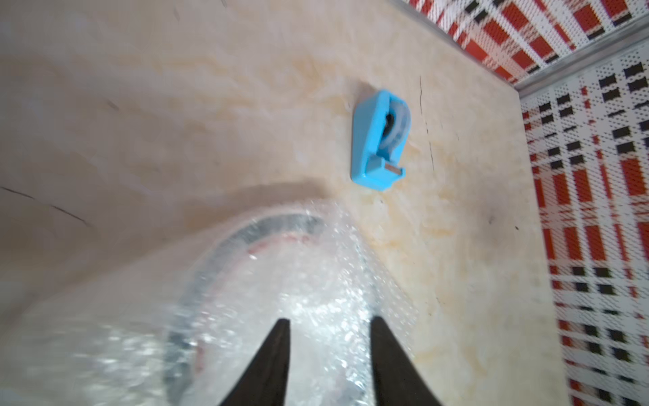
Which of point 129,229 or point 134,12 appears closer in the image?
point 129,229

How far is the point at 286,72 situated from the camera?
0.243 metres

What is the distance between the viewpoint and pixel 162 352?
0.502 ft

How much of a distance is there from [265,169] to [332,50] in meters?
0.173

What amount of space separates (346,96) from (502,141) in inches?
15.71

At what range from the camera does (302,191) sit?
0.229m

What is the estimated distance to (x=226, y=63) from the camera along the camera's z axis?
8.33 inches

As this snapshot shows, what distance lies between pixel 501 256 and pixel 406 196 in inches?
9.36

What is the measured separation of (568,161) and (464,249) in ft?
1.439

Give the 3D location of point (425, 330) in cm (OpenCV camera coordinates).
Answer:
(12.2, 14.9, 27.9)

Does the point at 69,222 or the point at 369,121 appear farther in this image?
the point at 369,121

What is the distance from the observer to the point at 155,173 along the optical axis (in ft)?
0.561

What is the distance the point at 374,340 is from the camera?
3.23 inches

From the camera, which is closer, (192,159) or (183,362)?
(183,362)

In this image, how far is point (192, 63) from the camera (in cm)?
19.7

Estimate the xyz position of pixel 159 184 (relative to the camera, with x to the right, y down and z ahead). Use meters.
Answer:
(-0.126, -0.011, 0.171)

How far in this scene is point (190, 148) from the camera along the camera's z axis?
0.608 feet

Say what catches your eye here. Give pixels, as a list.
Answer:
- bubble wrap (316, 280)
